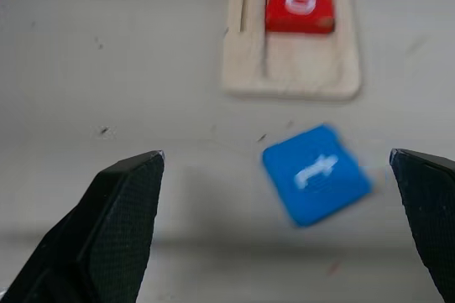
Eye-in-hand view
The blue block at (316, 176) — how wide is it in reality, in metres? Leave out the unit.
0.031
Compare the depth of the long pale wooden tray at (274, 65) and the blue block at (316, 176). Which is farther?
long pale wooden tray
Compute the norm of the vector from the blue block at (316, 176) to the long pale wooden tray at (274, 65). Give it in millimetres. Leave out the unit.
55
